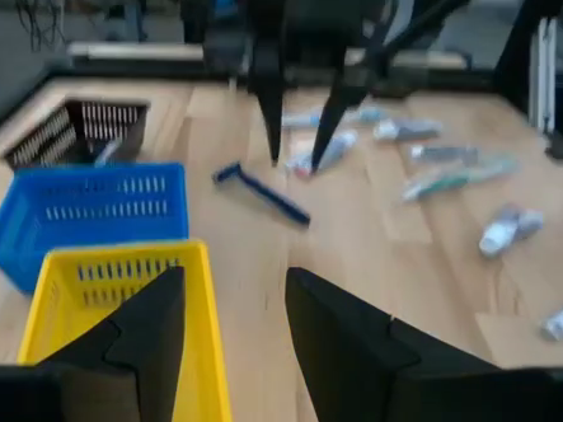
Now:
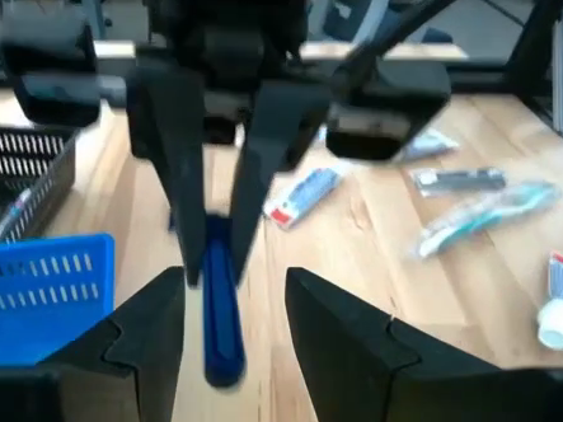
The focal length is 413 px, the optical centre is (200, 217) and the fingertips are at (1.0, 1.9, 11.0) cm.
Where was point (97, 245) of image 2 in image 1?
[171, 172]
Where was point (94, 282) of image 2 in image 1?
[166, 201]
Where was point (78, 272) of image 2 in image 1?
[155, 192]
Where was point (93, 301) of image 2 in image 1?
[163, 216]
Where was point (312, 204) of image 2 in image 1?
[325, 164]
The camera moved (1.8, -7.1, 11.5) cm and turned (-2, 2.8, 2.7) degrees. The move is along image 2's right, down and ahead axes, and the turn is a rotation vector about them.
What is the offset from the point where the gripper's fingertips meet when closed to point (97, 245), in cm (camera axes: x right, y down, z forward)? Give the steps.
In image 1: (171, 172)
Lens distortion: small
Without the rotation = (171, 172) rotated by (2, -2.8, -2.7) degrees = (148, 159)
Parallax in y = 159 - 245 = -86 px
Pixels from centre = 159 - 217 = -58 px
Depth = (focal length * move down - pixels from centre * move ahead) / parallax = (413 * (-7.1) - (-58) * 11.5) / (-86) = (-2932.3 - (-667)) / (-86) = -2265.3 / (-86) = 26.3 cm
Right of the camera = (x - centre x) * depth / focal length = (97 - 200) * 26.3 / 413 = -6.6 cm
Down from the camera = (y - centre y) * depth / focal length = (245 - 217) * 26.3 / 413 = 1.8 cm
Offset = (right, down, depth) - fingertips = (-6.6, 1.8, 26.3) - (1.0, 1.9, 11.0) = (-7.6, -0.1, 15.3) cm
Would closing now pinch that exact spot? no
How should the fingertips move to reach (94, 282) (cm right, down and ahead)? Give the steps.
In image 1: (166, 201)
Lens distortion: small
Without the rotation = (166, 201) rotated by (2, -2.8, -2.7) degrees = (144, 189)
Parallax in y = 189 - 282 = -93 px
Pixels from centre = 189 - 217 = -28 px
Depth = (focal length * move down - pixels from centre * move ahead) / parallax = (413 * (-7.1) - (-28) * 11.5) / (-93) = (-2932.3 - (-322)) / (-93) = -2610.3 / (-93) = 28.1 cm
Right of the camera = (x - centre x) * depth / focal length = (94 - 200) * 28.1 / 413 = -7.2 cm
Down from the camera = (y - centre y) * depth / focal length = (282 - 217) * 28.1 / 413 = 4.4 cm
Offset = (right, down, depth) - fingertips = (-7.2, 4.4, 28.1) - (1.0, 1.9, 11.0) = (-8.2, 2.5, 17.1) cm
Would closing now pinch that exact spot? no
